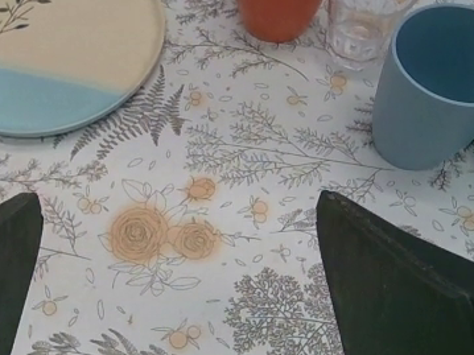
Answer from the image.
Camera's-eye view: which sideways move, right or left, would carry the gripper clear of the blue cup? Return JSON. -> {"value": "left"}
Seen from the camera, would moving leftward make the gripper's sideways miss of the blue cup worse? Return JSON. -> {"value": "yes"}
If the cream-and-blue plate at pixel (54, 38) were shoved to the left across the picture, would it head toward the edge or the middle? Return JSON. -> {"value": "the edge"}
